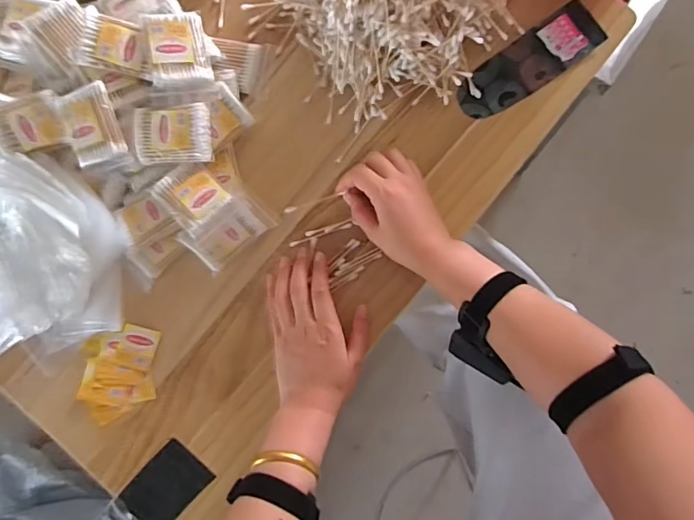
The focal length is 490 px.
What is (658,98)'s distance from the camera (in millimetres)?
934

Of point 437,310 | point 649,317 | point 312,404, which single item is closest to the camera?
point 312,404

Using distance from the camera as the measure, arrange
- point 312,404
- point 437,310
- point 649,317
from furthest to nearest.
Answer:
1. point 649,317
2. point 437,310
3. point 312,404

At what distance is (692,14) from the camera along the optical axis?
3.497 ft

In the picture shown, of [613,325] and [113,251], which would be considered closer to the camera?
[113,251]

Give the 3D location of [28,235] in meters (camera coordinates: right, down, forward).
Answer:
(-0.326, -0.025, 0.538)

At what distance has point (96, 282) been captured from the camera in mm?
546

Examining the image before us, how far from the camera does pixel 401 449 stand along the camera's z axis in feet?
3.108

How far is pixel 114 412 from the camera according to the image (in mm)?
543

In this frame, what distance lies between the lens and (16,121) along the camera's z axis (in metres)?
0.529

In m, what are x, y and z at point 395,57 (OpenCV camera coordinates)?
(0.052, -0.207, 0.494)

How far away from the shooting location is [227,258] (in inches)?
21.28

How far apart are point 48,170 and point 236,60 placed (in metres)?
0.227

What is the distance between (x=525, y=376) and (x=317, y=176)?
0.305 m

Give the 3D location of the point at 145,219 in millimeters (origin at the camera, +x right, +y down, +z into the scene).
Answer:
(-207, -42, 529)

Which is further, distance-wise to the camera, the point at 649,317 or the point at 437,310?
the point at 649,317

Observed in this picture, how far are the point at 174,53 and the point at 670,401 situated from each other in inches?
20.89

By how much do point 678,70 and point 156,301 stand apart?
1.245 meters

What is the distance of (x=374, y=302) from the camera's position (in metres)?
0.516

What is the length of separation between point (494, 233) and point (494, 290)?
605 mm

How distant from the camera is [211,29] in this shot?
56.7 cm

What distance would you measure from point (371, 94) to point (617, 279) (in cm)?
71.7

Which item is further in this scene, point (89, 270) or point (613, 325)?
point (613, 325)
